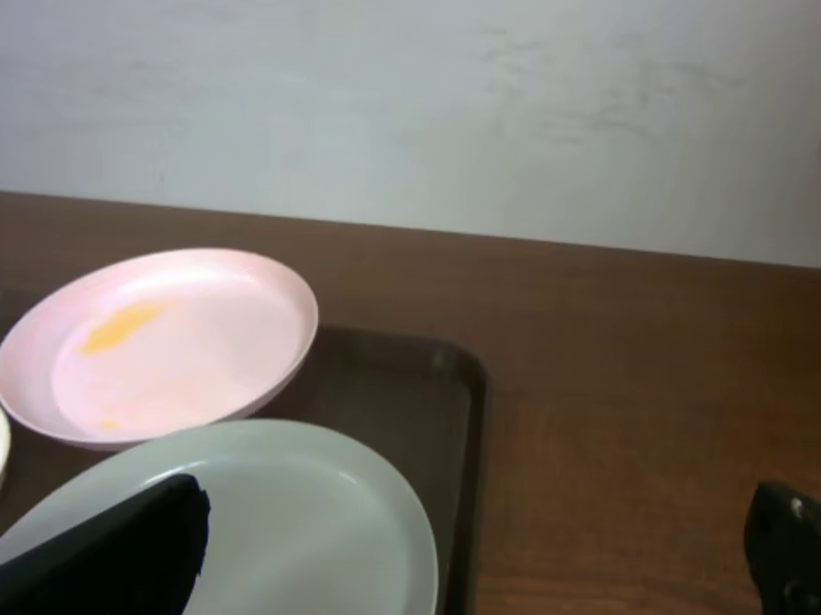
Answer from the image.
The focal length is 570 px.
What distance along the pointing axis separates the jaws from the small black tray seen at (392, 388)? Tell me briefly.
24.9 centimeters forward.
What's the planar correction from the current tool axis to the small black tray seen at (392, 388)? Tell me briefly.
Move 5.6 centimeters to the left and 14.2 centimeters down.
